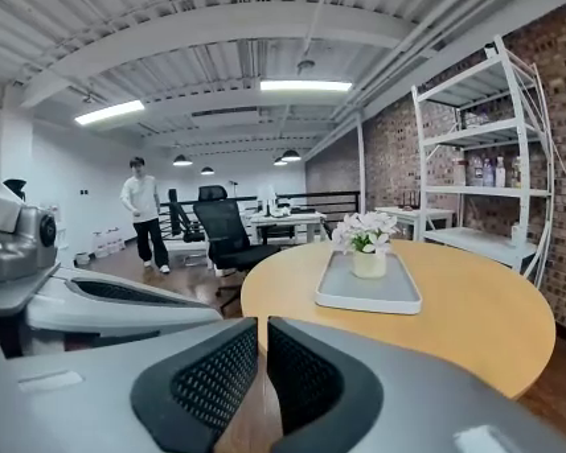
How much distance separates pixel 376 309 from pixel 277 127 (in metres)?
4.997

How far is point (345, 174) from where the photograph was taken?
15.194 ft

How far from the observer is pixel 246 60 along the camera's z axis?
7.523 ft

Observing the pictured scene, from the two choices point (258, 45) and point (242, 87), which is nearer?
point (258, 45)

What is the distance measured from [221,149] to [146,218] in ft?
9.899

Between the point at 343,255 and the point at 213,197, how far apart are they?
164.5cm

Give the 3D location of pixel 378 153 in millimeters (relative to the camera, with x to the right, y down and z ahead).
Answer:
(1704, -1271, 3260)

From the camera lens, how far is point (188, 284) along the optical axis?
2189 mm

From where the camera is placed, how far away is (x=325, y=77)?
2.840 metres

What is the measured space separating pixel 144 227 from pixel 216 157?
9.657 feet

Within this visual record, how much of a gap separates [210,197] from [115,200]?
3.698m

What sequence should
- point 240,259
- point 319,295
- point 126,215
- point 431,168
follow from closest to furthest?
point 319,295 → point 240,259 → point 431,168 → point 126,215

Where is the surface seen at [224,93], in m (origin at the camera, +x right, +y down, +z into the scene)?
(-0.995, -2.329, 2.987)

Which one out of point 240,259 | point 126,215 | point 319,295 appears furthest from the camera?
point 126,215

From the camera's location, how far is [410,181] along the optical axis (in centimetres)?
258.8

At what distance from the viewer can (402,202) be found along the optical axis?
280.9 centimetres

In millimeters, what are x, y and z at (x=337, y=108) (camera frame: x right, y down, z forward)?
(1083, -2255, 3472)

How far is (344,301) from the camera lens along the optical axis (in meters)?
0.456

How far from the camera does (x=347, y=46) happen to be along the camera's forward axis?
205.9cm

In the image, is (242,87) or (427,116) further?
(242,87)

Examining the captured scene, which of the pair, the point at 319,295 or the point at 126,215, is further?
the point at 126,215

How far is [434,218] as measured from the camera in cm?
190.0

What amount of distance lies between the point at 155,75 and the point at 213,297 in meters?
3.257
